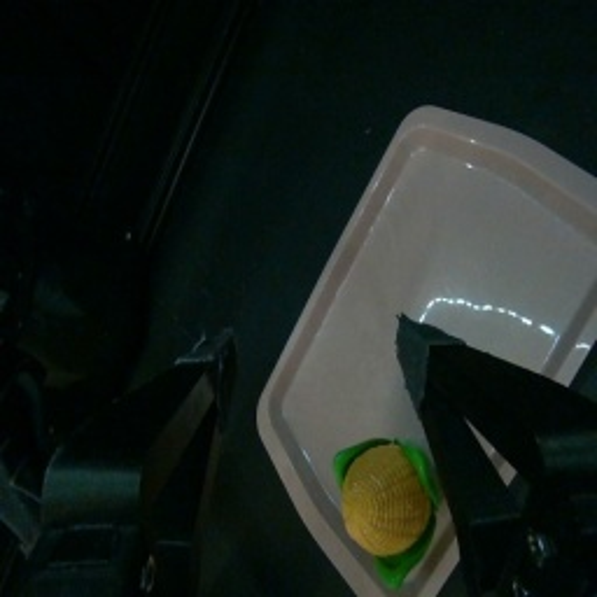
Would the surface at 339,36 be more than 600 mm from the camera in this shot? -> no
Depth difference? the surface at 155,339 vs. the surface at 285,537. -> 126 mm
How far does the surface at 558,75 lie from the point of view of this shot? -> 202 mm
